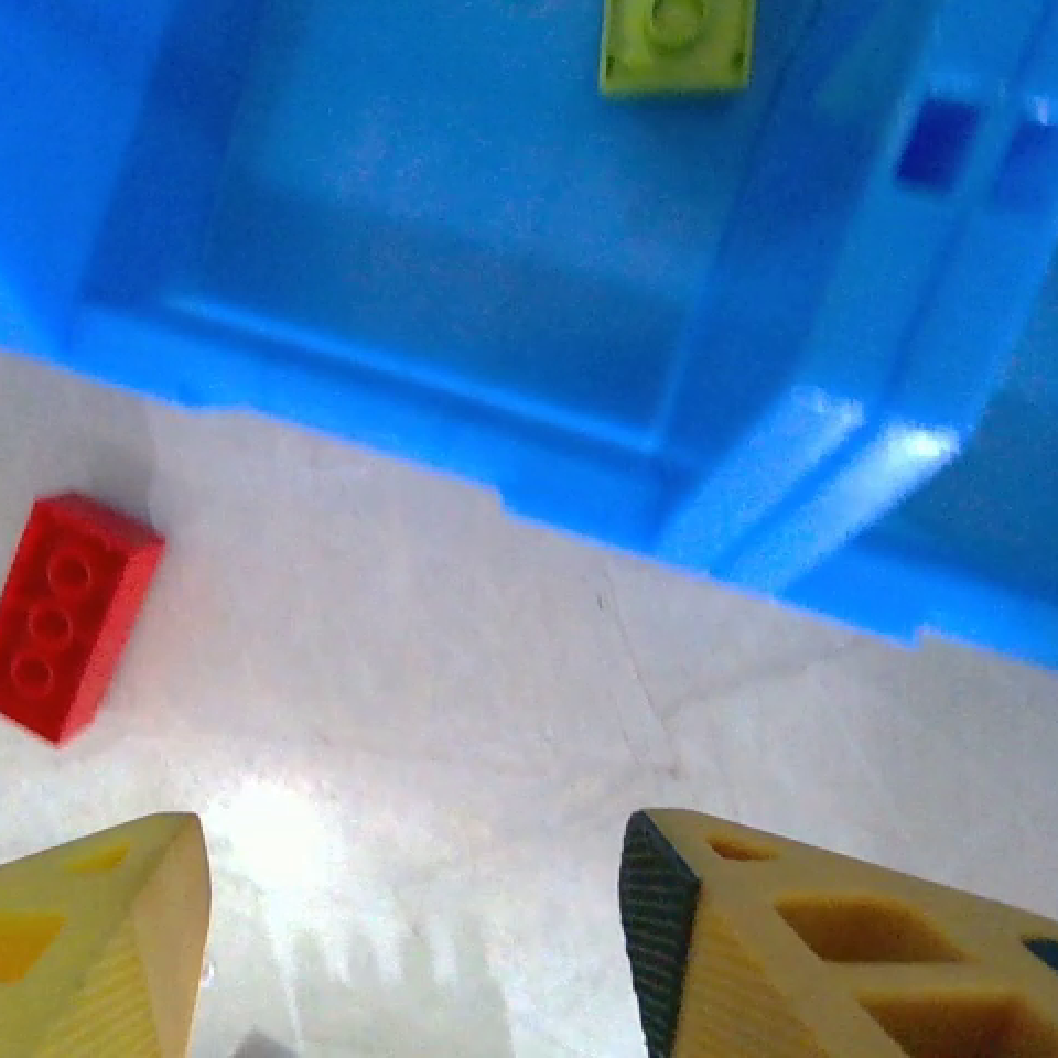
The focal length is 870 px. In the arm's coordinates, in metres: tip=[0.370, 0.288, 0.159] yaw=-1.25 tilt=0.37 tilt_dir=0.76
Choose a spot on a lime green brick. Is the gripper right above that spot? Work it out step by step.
Lime green brick: at (664, 45)
Going straight down, the gripper lands at: (500, 597)
Offset right in the picture ≈ 0.038 m
Offset up in the picture ≈ 0.128 m
Picture right, in the arm's axes = (cos(yaw), sin(yaw)) = (cos(-1.25), sin(-1.25)) = (0.315, -0.949)
Picture up, in the arm's axes = (-sin(yaw), cos(yaw)) = (0.949, 0.315)
Move = offset right × picture right + offset up × picture up = 0.038 × (0.315, -0.949) + 0.128 × (0.949, 0.315) = (0.133, 0.004) m
Goal = tip + move = (0.370, 0.288) + (0.133, 0.004) = (0.503, 0.292) m
Length of the move = √(0.133² + 0.004²) = 0.133 m
Lined up (within 0.02 m)? 0.133 ≥ 0.02, so no
